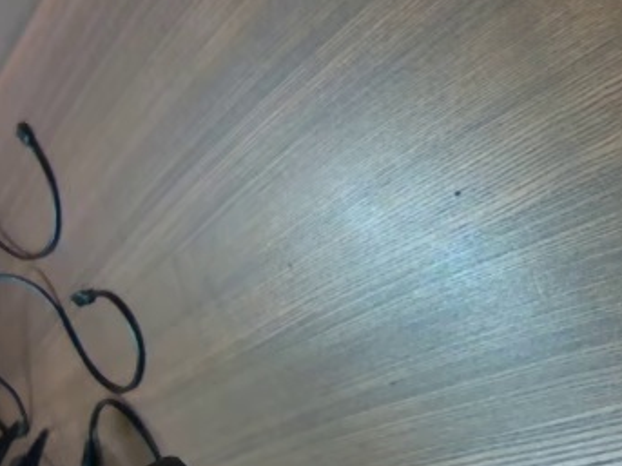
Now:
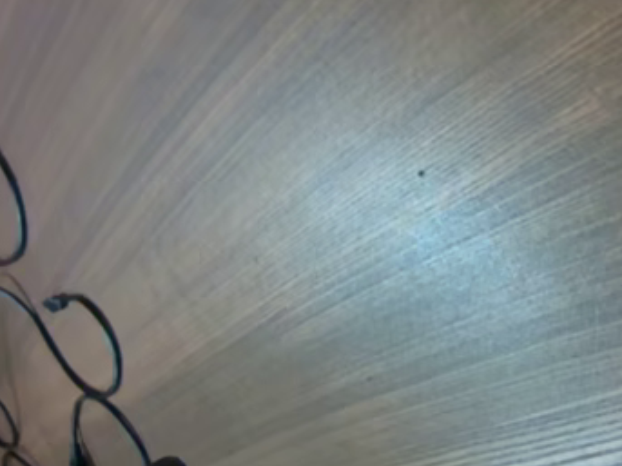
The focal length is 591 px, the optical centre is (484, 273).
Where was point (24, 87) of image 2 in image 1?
[73, 91]
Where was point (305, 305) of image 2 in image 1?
[335, 310]
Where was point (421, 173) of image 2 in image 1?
[457, 193]
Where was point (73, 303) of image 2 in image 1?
[100, 299]
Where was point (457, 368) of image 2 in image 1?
[480, 376]
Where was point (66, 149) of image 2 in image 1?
[109, 151]
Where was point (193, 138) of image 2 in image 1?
[238, 148]
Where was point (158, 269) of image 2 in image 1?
[191, 269]
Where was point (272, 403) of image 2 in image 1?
[294, 403]
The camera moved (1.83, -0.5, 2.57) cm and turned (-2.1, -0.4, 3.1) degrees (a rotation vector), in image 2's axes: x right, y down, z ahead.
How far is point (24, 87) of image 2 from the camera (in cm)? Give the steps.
Match in image 1: (73, 91)
Lens distortion: too large to triangulate
Depth by eye ≈ 51.4 cm
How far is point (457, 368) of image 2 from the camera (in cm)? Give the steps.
Match in image 1: (480, 376)
Lens distortion: small
Corrected for the turn = (480, 376) rotated by (2.1, 0.4, -3.1) degrees = (489, 354)
Disparity in x = 489 − 457 = 32 px
Pixels from centre = 489 − 484 = 5 px
Depth = (focal length × move right − pixels from centre × move ahead) / disparity = (591 × 1.83 − 5 × 2.57) / 32 = (1081.53 − 12.85) / 32 = 1068.68 / 32 = 33.4 cm
